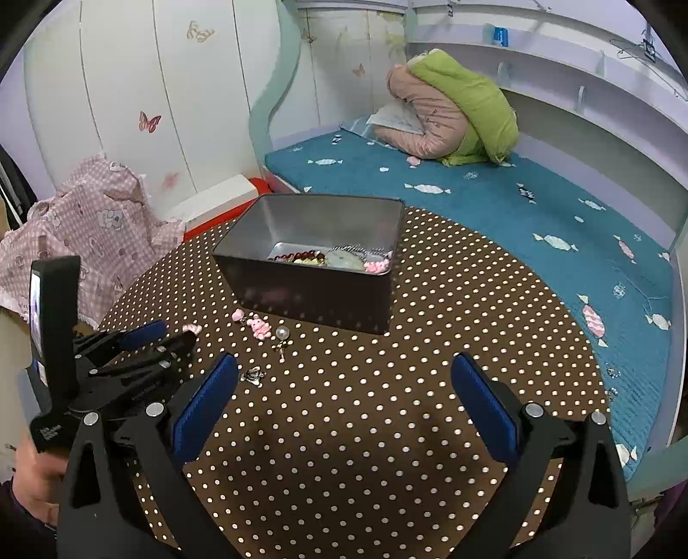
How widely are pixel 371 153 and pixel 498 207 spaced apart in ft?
2.159

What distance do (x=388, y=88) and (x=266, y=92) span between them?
0.640m

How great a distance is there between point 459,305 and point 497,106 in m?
1.173

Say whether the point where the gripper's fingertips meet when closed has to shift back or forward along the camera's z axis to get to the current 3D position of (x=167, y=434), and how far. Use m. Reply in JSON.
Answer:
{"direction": "back", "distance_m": 0.074}

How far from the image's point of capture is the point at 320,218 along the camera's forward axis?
10.09 inches

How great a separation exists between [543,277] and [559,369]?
1.807 ft

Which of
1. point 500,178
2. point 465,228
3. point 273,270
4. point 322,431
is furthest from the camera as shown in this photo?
point 500,178

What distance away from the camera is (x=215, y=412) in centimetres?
8.3

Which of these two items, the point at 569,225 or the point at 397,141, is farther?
the point at 397,141

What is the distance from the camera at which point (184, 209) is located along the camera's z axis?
3.685 ft

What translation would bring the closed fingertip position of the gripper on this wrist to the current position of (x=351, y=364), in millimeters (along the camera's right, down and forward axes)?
(5, 27, 64)

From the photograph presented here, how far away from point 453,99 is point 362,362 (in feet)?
3.802

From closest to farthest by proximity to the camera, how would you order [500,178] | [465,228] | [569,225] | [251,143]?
1. [465,228]
2. [569,225]
3. [500,178]
4. [251,143]

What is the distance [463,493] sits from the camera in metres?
0.115

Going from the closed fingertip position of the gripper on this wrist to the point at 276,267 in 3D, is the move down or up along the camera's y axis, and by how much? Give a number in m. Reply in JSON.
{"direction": "up", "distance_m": 0.045}

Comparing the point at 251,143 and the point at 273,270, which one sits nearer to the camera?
the point at 273,270

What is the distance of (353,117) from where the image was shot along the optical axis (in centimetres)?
145.2

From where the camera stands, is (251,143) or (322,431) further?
(251,143)

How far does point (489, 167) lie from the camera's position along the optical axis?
1.023 metres

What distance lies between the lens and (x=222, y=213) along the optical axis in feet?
3.591

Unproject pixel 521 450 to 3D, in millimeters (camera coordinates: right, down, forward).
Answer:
(49, 47, 49)

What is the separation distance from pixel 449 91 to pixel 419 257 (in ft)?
3.484

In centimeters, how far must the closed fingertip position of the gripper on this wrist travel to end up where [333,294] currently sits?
6.2

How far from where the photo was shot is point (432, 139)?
99.3cm

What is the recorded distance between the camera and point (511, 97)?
0.963 metres

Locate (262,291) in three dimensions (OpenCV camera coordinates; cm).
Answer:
(-6.5, 0.9, 21.0)

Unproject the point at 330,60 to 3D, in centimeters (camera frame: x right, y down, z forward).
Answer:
(-7.5, -125.4, 113.1)
